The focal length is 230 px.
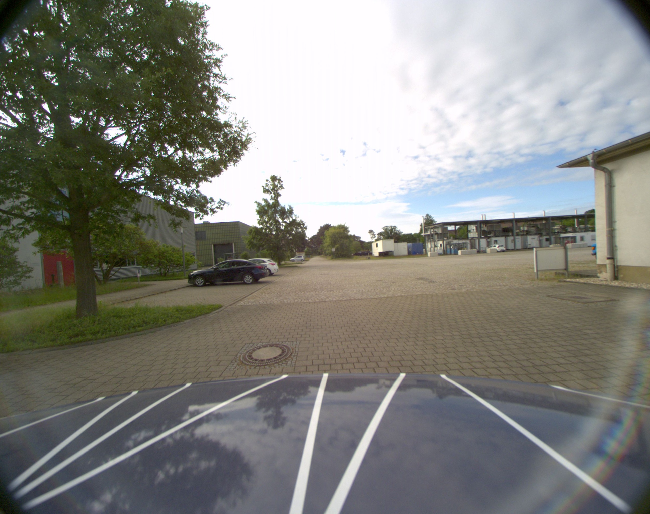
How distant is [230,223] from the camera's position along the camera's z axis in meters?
53.3

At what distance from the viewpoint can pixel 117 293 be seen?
467 inches

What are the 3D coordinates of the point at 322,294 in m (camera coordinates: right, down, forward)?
(-0.15, 1.42, 9.20)

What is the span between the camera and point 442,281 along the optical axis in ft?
36.4

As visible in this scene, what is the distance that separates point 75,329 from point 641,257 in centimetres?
1495

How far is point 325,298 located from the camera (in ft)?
27.9

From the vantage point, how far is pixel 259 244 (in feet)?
104

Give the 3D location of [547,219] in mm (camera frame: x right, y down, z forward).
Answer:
(50960, -9105, 52675)

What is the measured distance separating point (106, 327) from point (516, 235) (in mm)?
63376

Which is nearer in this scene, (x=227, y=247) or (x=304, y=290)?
(x=304, y=290)

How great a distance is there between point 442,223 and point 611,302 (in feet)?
154

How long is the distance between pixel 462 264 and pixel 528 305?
52.0 feet

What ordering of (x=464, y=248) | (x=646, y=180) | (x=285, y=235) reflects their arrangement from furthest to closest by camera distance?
(x=464, y=248) > (x=285, y=235) > (x=646, y=180)

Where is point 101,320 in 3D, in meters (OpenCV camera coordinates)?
(-5.42, 1.48, 5.51)

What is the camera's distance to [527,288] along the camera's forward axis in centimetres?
820

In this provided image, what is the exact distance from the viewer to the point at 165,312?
676 cm

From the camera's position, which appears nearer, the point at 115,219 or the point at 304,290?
the point at 115,219

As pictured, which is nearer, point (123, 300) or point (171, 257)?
point (123, 300)

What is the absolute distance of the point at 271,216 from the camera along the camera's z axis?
30610 millimetres

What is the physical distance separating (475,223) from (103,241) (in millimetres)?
67002

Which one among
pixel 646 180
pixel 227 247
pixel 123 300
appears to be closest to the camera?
pixel 646 180

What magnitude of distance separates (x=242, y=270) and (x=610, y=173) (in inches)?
601

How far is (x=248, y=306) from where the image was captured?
7.74 metres
